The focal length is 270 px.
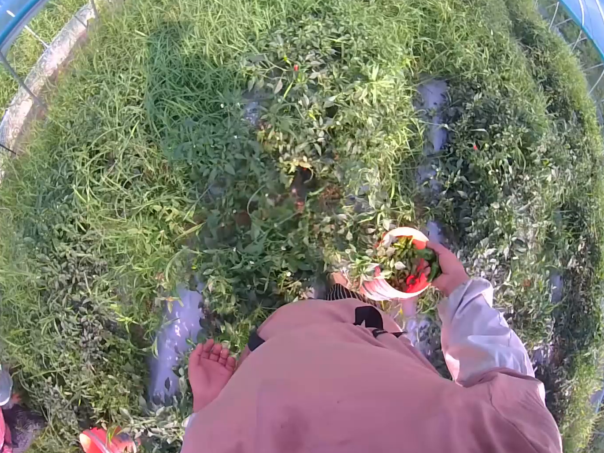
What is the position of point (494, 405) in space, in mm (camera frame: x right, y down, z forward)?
(162, 145, 142)

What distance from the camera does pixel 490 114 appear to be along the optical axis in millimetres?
1364

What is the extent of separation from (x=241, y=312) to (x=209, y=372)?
45.2cm

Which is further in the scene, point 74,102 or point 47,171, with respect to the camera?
point 74,102

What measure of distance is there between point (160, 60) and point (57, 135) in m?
0.868

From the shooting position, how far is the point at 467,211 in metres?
1.222

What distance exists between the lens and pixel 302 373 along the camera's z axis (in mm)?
240

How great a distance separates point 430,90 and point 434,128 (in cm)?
45.3

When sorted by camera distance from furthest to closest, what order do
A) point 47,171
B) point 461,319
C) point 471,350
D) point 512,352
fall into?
point 47,171 > point 461,319 > point 471,350 > point 512,352

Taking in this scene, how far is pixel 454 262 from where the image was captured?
19.20 inches

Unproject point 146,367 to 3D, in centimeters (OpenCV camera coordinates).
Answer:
(-84.6, 76.2, 114.4)

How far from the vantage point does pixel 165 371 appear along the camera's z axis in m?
1.131

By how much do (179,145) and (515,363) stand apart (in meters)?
1.180

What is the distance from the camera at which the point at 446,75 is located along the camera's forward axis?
154.1 cm

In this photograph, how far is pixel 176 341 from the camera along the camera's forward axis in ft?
3.783

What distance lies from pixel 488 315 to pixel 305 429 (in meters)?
0.362

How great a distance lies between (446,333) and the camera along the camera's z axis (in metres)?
0.421

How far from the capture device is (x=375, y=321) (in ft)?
1.318

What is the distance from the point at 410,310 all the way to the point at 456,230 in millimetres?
507

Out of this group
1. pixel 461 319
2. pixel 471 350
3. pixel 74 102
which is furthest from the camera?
pixel 74 102

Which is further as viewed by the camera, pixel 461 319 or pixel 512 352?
pixel 461 319

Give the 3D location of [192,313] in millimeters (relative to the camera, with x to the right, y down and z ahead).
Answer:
(-551, 436, 1235)
